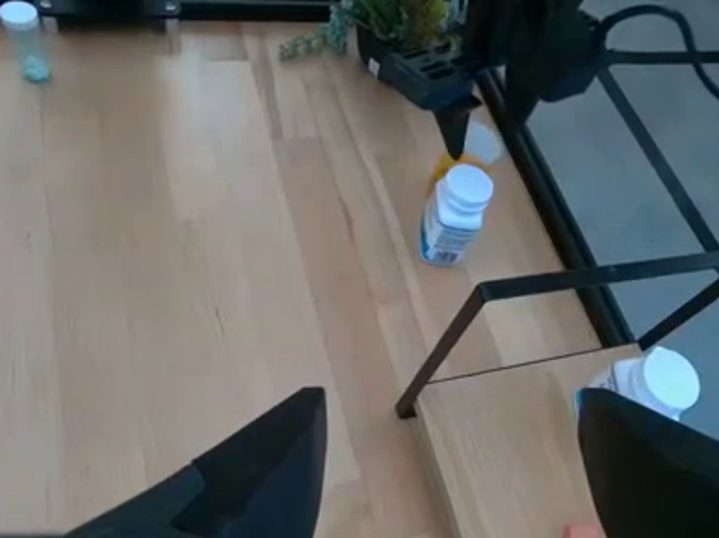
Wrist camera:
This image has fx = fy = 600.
lateral correction for the labelled white bottle at (653, 379): 15.1 centimetres right
the small bottle at (454, 212) side relative to gripper (left/right): right
